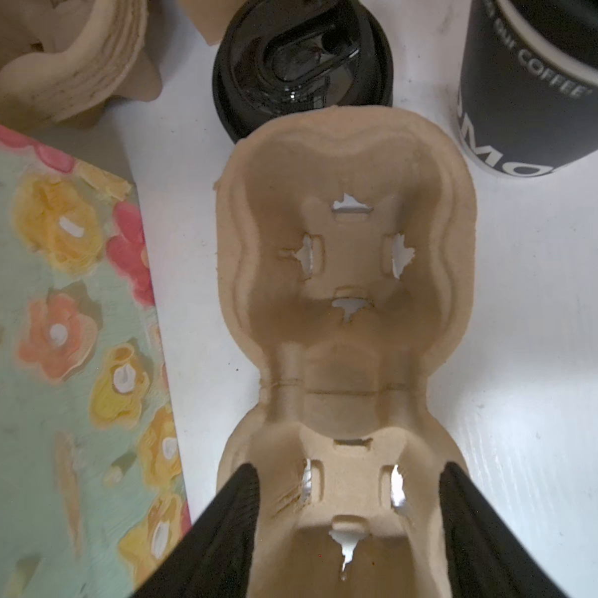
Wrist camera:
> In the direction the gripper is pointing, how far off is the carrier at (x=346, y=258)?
9.7 cm.
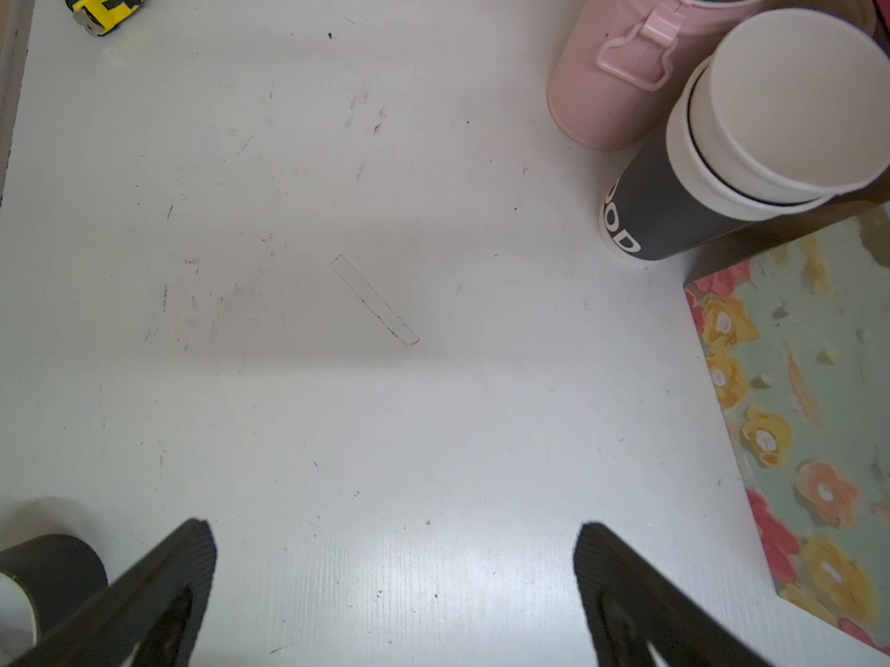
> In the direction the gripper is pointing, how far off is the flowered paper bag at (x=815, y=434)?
10.2 cm.
